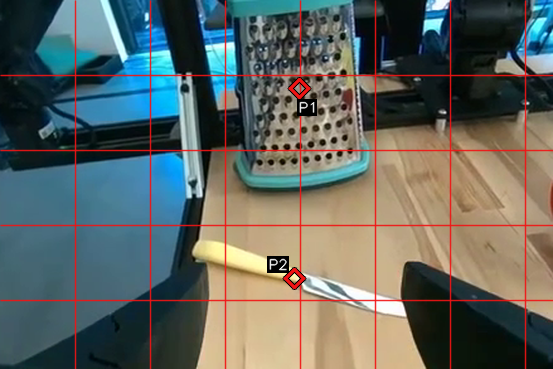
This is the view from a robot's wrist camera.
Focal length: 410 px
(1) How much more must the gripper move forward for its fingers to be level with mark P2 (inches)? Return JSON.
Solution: {"estimate_in": 8.8}
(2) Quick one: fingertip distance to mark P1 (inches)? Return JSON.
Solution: {"estimate_in": 12.5}
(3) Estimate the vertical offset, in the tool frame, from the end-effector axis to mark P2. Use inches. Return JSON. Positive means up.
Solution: {"up_in": -5.3}
